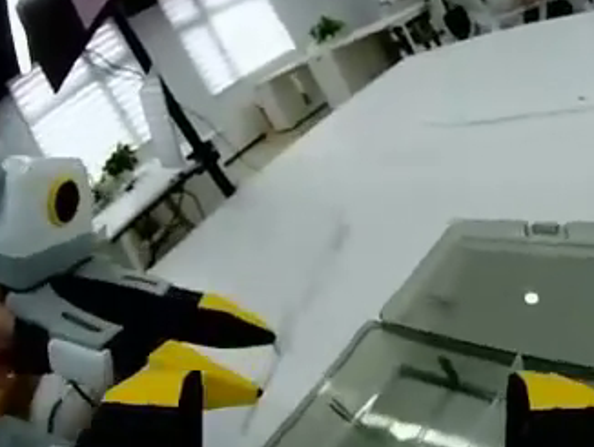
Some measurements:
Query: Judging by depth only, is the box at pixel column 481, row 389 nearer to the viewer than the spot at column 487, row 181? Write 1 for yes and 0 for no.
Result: 1
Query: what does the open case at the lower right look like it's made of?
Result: it looks like it's made of clear plastic.
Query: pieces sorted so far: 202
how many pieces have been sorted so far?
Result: 202 pieces
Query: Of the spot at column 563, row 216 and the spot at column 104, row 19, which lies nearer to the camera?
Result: The spot at column 563, row 216
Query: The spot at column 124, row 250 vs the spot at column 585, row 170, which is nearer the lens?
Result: The spot at column 585, row 170
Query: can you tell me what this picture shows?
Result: a tilted view of a bright room with a white table, an open see-through case on it, a robot arm with yellow and black gripper tips, and windows and plants in the background.
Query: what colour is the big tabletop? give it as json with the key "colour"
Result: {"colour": "white"}
